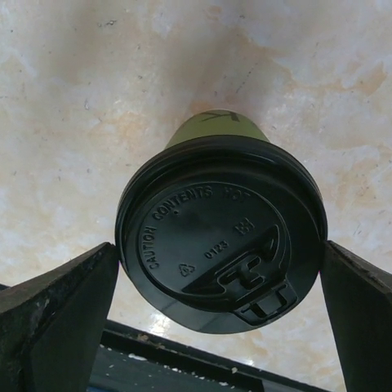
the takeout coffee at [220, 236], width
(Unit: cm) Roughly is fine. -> About 8 cm.
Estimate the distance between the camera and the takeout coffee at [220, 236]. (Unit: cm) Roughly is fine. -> Estimated at 13 cm.
